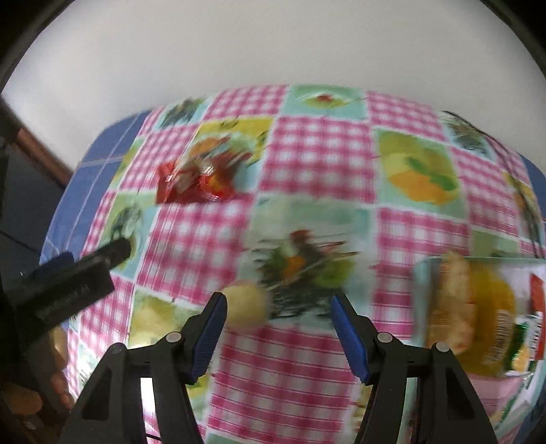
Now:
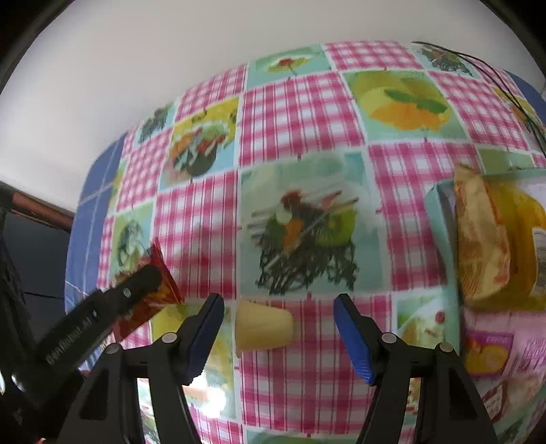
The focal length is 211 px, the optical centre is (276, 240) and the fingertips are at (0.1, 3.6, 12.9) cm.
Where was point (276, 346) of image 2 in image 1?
[254, 363]
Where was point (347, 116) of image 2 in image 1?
[368, 173]
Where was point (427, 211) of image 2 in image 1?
[413, 278]
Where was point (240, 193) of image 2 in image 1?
[253, 216]
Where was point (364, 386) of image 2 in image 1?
[326, 410]
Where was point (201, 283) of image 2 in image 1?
[196, 290]
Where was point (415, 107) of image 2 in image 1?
[429, 180]
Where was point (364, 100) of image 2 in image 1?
[387, 162]
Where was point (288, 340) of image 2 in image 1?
[267, 359]
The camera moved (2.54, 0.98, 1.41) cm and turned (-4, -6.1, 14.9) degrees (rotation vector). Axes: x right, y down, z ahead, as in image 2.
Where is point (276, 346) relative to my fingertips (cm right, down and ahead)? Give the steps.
In image 1: (254, 363)
Lens distortion: too large to triangulate
Depth by eye: about 13.6 cm
Right of the camera: about 0.0 cm
Down from the camera: about 7.5 cm
Offset = (right, down, depth) - fingertips = (0.0, 7.5, 13.6) - (0.1, 3.6, 12.9) = (-0.1, 3.9, 0.7) cm
Between the fingers? no
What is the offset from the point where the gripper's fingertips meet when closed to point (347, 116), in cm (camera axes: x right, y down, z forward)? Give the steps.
In image 1: (368, 173)
Lens distortion: too large to triangulate
Depth by eye: about 16.8 cm
Right of the camera: about 6.8 cm
Down from the camera: about -11.8 cm
Offset = (right, down, depth) - fingertips = (6.8, -11.8, 16.8) - (0.1, 3.6, 12.9) = (6.7, -15.4, 3.9) cm
Between the fingers? no
